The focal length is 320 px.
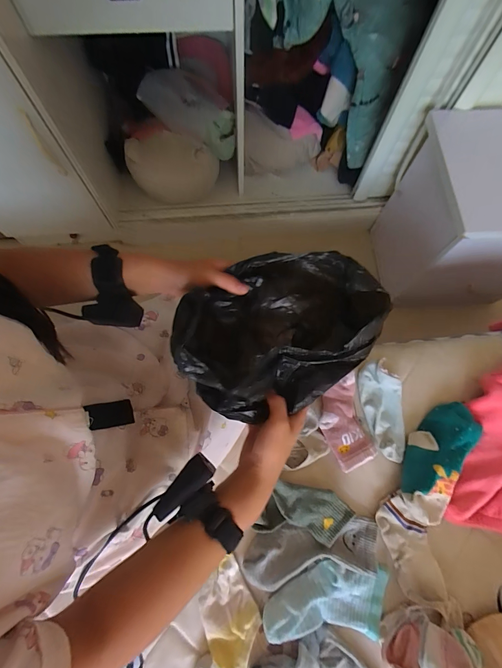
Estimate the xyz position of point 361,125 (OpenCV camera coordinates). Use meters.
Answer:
(0.318, -0.604, 0.933)

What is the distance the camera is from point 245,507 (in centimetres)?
33.6

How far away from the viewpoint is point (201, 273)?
14.96 inches

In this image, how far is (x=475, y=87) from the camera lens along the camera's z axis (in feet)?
2.437

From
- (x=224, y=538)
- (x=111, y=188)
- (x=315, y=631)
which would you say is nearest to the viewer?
(x=224, y=538)

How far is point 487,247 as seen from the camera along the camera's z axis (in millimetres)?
738

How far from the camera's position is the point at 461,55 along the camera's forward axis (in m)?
0.687

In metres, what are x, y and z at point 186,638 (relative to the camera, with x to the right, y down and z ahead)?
(-0.095, 0.451, 0.479)

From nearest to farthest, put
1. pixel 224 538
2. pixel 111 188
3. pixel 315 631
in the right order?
1. pixel 224 538
2. pixel 315 631
3. pixel 111 188

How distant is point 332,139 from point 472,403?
87.4 centimetres

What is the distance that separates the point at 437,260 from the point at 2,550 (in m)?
0.909

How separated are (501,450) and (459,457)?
0.297 ft

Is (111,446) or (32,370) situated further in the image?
(111,446)

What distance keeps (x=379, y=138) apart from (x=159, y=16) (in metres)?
0.622

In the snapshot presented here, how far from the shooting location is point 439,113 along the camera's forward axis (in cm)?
75.7

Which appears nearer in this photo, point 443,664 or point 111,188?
point 443,664

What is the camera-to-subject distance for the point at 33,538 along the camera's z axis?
0.222m

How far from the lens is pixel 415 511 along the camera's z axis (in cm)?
51.0

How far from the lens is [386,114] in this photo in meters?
0.875

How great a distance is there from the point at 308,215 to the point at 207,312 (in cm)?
79.7

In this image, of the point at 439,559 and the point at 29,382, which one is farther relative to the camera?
the point at 439,559

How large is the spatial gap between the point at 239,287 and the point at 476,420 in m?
0.482

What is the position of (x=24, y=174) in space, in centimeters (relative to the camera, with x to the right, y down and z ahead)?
(-55.2, -38.8, 78.7)
